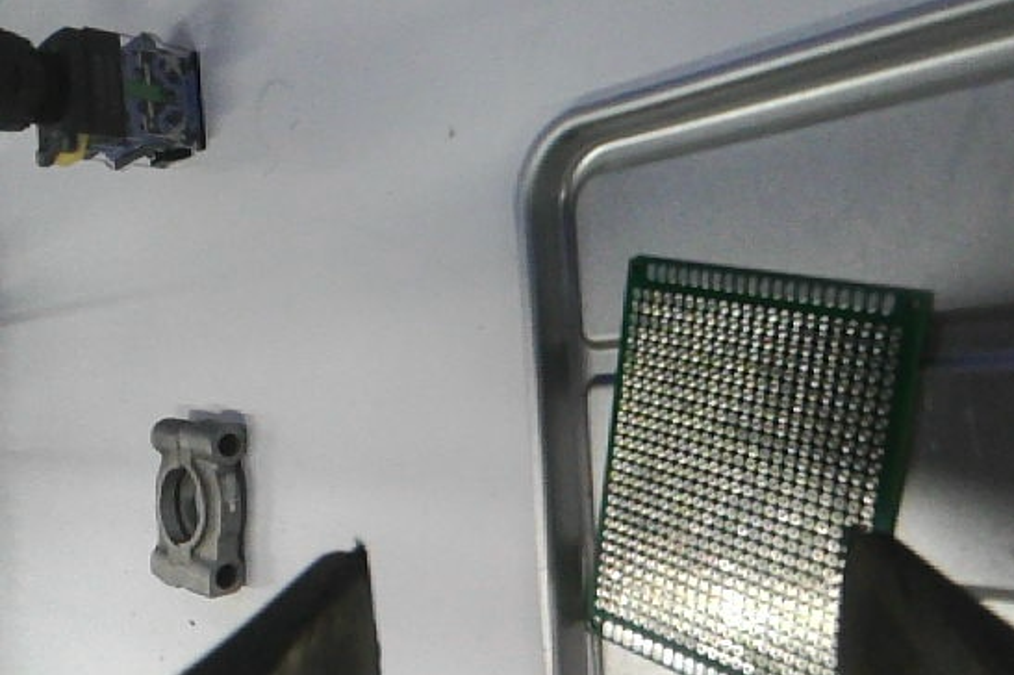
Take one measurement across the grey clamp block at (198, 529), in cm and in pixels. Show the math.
Real size ≈ 5.2 cm
Endpoints: (197, 592), (200, 421)
Apparent size = √((200 − 197)² + (592 − 421)²) = 171 px
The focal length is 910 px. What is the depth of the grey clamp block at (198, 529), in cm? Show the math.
Depth = focal length × real size ÷ apparent size = 910 × 5.2 ÷ 171 = 27.7 cm
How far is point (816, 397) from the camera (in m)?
0.159
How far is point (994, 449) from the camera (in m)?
0.143
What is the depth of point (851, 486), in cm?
15.6
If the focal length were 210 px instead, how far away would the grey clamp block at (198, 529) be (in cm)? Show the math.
Depth = focal length × real size ÷ apparent size = 210 × 5.2 ÷ 171 = 6.4 cm
